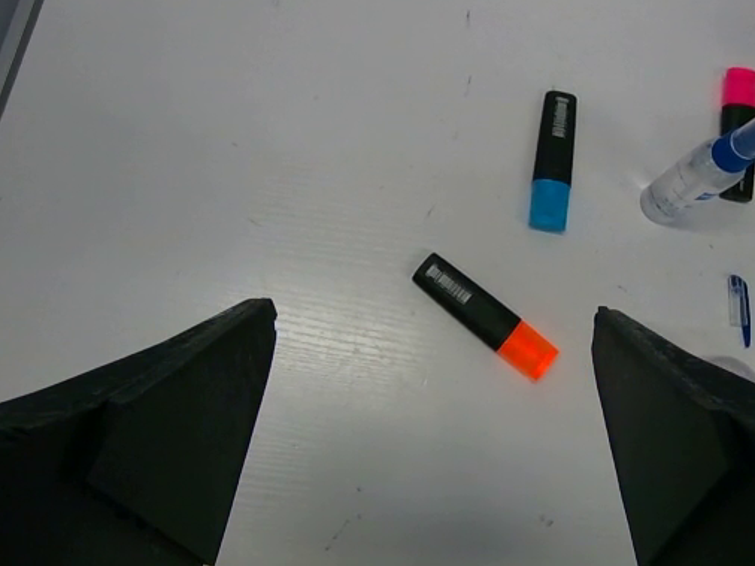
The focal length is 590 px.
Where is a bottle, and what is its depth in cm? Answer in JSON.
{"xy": [719, 160], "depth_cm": 33.2}
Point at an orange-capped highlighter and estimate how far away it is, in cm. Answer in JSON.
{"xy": [491, 321], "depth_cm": 37.3}
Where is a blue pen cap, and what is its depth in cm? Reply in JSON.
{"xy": [551, 194], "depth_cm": 40.0}
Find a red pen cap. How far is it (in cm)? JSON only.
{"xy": [740, 85], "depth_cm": 44.2}
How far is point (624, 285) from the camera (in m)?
0.407
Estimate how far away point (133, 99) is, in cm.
39.4
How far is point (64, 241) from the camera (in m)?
0.366
